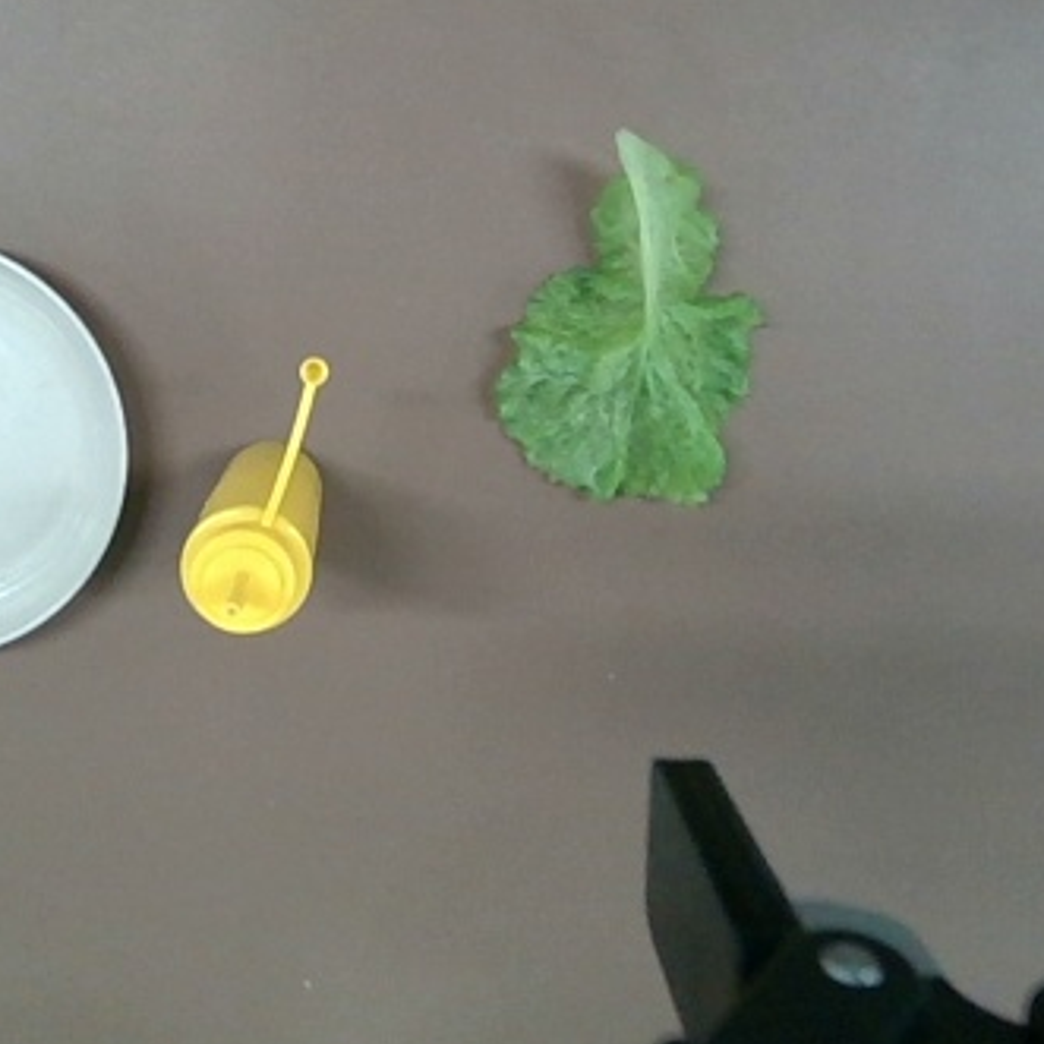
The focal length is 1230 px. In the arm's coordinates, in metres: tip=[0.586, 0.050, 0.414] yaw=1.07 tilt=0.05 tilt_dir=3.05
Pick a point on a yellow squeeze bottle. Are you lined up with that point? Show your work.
Yellow squeeze bottle: at (244, 559)
Where the gripper would land: (368, 404)
Gap right in the picture ≈ -0.042 m
Gap up in the picture ≈ -0.036 m
Picture right, in the arm's axes = (cos(yaw), sin(yaw)) = (cos(1.07), sin(1.07)) = (0.480, 0.877)
Picture up, in the arm's axes = (-sin(yaw), cos(yaw)) = (-0.877, 0.480)
Move = gap right × picture right + gap up × picture up = -0.042 × (0.480, 0.877) + (-0.036) × (-0.877, 0.480) = (0.011, -0.054) m
New position = tip + move = (0.586, 0.050) + (0.011, -0.054) = (0.597, -0.004) m
Length of the move = √(0.011² + (-0.054)²) = 0.055 m
Lined up (within 0.02 m)? 0.055 ≥ 0.02, so no
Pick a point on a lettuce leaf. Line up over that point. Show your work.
Lettuce leaf: at (616, 392)
Where the gripper would land: (368, 404)
Gap right in the picture ≈ 0.113 m
Gap up in the picture ≈ 0.007 m
Picture right, in the arm's axes = (cos(yaw), sin(yaw)) = (cos(1.07), sin(1.07)) = (0.480, 0.877)
Picture up, in the arm's axes = (-sin(yaw), cos(yaw)) = (-0.877, 0.480)
Move = gap right × picture right + gap up × picture up = 0.113 × (0.480, 0.877) + 0.007 × (-0.877, 0.480) = (0.048, 0.102) m
New position = tip + move = (0.586, 0.050) + (0.048, 0.102) = (0.634, 0.152) m
Length of the move = √(0.048² + 0.102²) = 0.113 m
Already lined up (within 0.02 m)? 0.113 ≥ 0.02, so no
